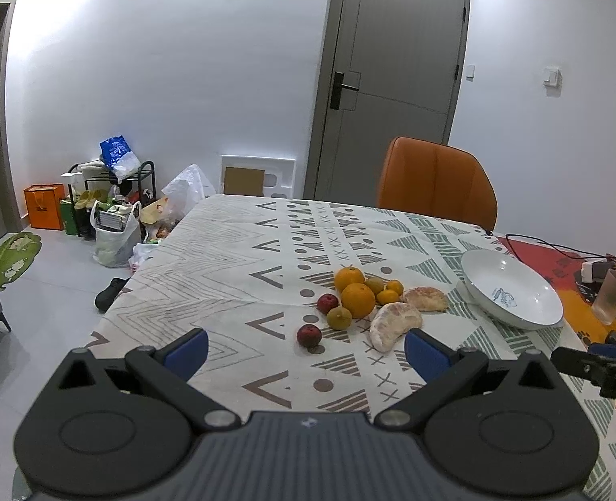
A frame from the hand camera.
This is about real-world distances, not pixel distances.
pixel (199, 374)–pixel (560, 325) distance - 0.5 meters.
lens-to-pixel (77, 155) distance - 1.6 meters.
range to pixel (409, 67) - 1.5 meters.
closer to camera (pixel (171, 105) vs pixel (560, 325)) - Pixel (560, 325).
